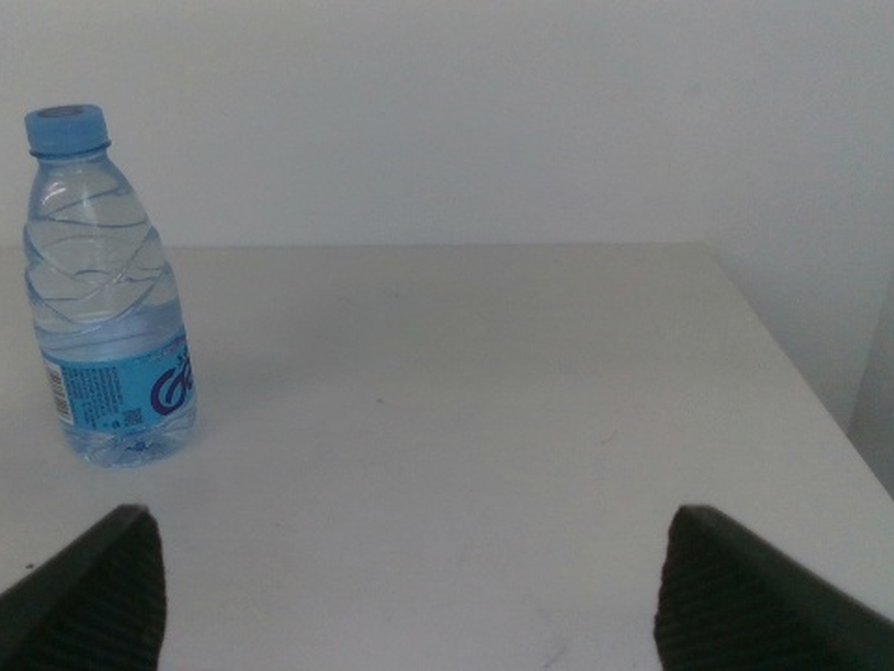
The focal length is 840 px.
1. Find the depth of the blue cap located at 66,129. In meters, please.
0.34 m
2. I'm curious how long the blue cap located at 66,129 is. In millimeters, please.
30 mm
